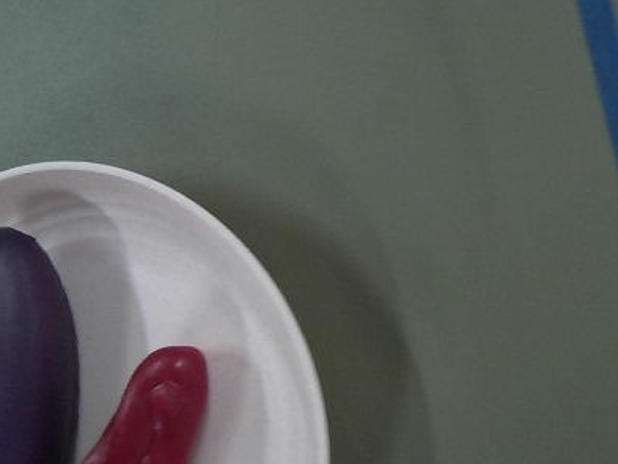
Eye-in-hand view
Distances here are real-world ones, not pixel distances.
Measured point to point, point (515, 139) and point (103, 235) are 15.6 cm apart.
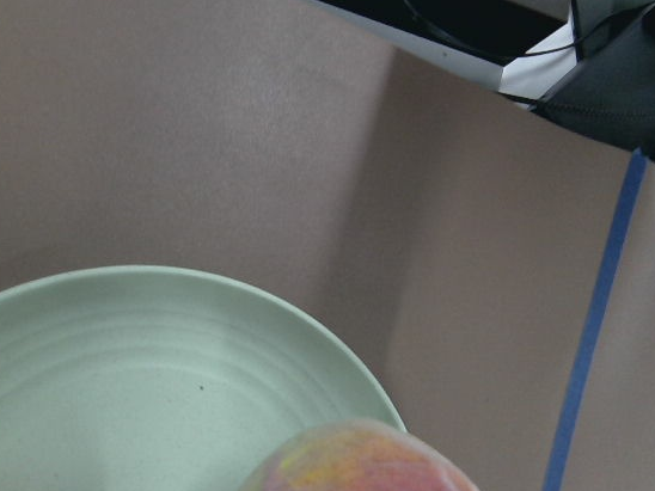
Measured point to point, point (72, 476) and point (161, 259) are 9.2 cm apart.
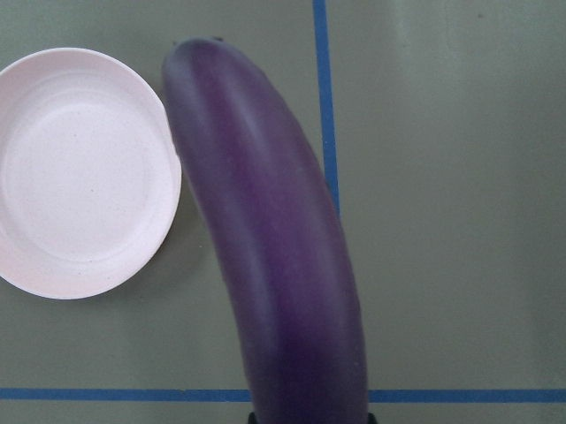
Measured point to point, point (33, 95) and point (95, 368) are 24.2 cm apart.
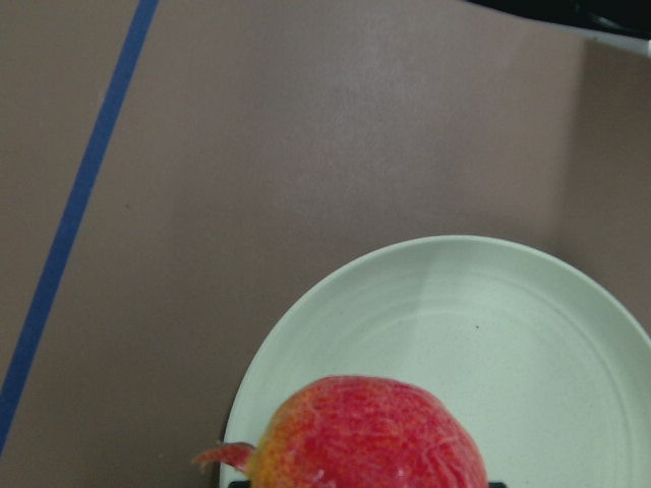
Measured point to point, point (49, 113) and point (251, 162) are 11.1 cm apart.
